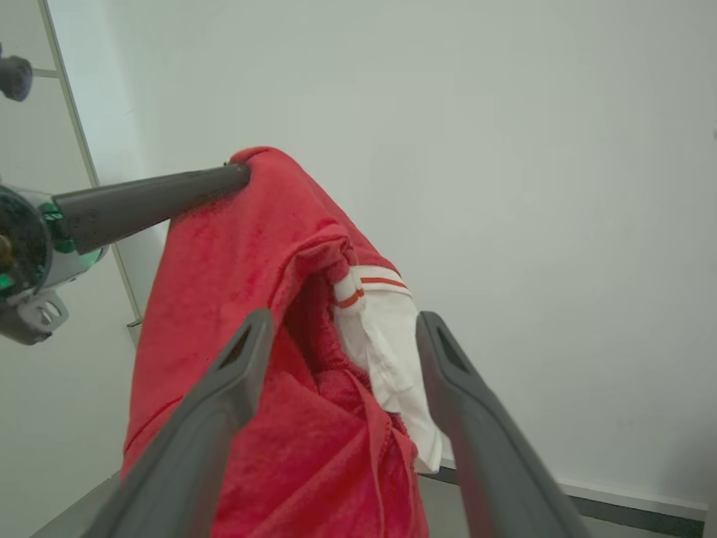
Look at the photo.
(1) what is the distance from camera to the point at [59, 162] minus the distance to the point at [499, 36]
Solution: 253 mm.
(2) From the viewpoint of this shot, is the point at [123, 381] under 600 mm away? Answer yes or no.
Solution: No.
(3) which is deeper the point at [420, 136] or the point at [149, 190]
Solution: The point at [420, 136].
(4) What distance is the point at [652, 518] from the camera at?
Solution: 543 mm.
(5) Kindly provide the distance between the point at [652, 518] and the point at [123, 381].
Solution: 1017 mm.
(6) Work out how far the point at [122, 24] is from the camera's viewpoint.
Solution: 788 mm.
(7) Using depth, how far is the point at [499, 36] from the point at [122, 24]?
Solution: 779 mm.
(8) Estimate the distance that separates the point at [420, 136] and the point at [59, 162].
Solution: 724 mm.
